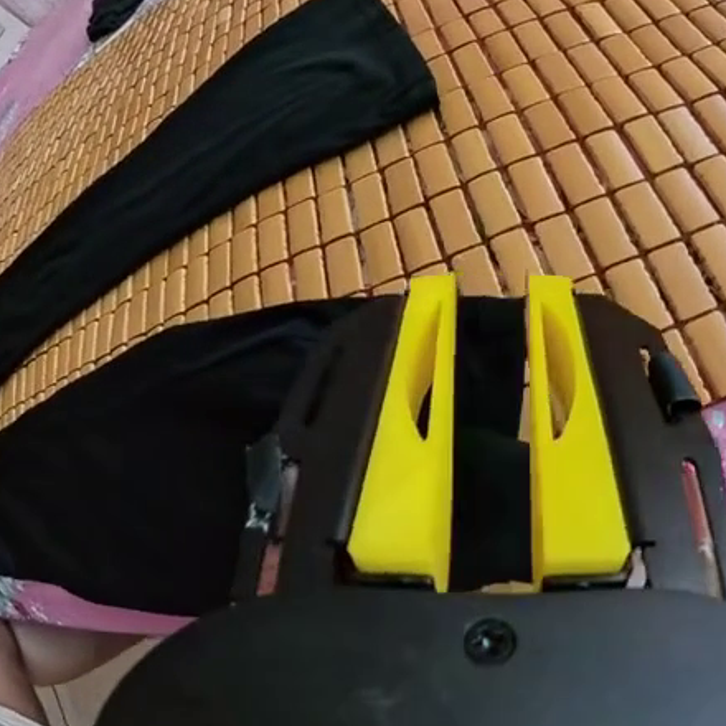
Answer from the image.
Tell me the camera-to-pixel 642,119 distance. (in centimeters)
19.2

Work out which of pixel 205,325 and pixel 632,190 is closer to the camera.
pixel 632,190

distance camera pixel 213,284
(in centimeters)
31.0

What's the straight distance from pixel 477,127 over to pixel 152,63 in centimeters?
50.6

